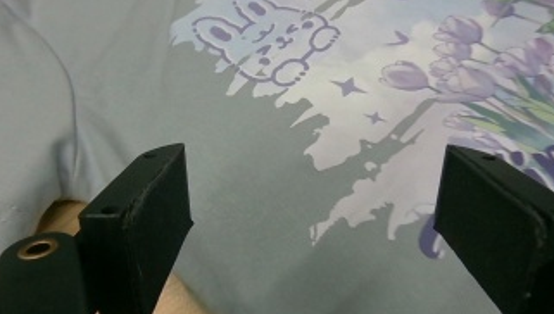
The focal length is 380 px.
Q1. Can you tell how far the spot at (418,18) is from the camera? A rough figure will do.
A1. About 21 centimetres from the camera.

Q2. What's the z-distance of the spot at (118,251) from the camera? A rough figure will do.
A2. 7 centimetres or so.

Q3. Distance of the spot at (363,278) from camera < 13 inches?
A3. Yes.

